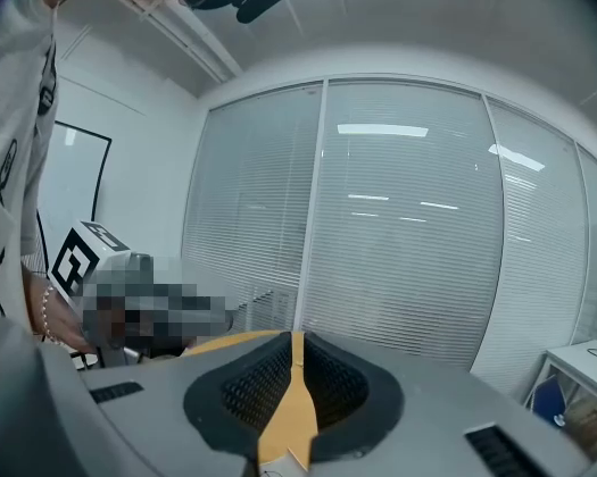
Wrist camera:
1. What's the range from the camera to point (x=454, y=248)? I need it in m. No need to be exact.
0.71
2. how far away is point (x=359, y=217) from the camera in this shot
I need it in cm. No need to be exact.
91
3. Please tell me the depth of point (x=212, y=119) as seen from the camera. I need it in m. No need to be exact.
1.51
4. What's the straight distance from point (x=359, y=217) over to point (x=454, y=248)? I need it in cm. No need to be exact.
54
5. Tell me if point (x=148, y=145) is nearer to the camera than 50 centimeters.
No
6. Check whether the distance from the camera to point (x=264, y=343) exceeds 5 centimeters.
Yes
